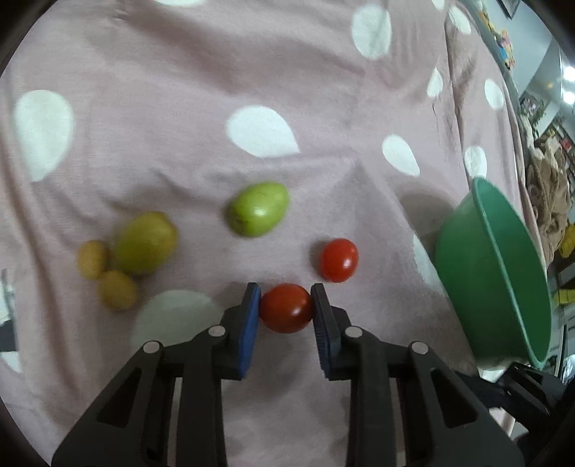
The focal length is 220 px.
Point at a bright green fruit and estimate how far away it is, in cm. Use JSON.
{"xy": [257, 208], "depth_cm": 13.7}
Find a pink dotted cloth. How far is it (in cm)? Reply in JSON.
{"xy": [179, 72], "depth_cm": 12.5}
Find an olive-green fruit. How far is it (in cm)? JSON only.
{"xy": [145, 242], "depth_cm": 10.7}
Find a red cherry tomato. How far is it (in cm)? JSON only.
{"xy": [286, 308], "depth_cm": 10.6}
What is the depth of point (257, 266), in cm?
14.4
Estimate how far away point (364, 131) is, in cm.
24.6
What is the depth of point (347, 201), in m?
0.170
